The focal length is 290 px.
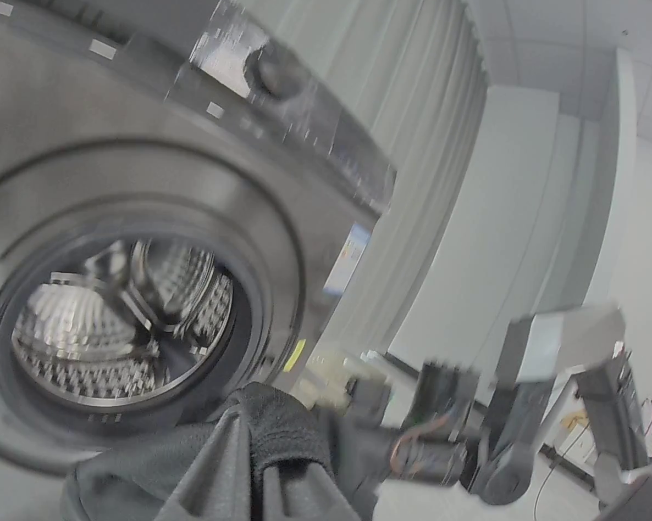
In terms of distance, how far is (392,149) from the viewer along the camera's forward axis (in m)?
1.41

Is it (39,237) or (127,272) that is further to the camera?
(127,272)

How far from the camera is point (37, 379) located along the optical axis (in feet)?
0.69

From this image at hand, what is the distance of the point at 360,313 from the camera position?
1826mm

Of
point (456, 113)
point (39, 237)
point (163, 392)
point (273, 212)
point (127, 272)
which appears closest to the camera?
point (39, 237)

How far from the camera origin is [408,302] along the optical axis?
241.5 cm

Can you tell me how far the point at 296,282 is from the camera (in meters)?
0.39

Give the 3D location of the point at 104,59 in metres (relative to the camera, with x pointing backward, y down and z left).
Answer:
(-0.133, -0.146, 0.145)

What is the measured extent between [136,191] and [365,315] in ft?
5.89

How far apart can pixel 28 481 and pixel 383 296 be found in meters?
1.96

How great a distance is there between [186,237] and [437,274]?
8.033 ft

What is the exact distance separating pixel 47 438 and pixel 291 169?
0.41m

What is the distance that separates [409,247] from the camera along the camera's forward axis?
78.42 inches

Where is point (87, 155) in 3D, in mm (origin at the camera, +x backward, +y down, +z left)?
(-155, -81, 171)

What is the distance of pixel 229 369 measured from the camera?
375mm

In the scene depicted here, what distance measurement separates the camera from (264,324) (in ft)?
1.23

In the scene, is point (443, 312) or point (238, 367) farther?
point (443, 312)

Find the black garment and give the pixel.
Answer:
(272, 431)
